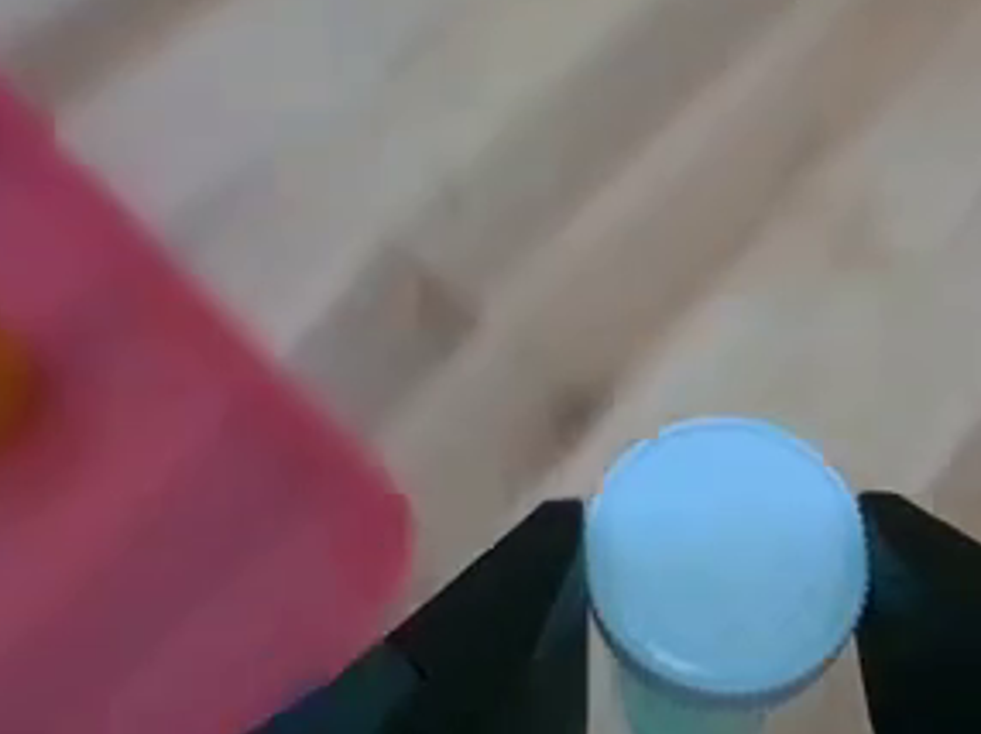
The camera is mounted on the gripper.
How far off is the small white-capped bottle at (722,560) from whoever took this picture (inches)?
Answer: 3.6in
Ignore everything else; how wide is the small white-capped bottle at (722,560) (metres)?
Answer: 0.024m
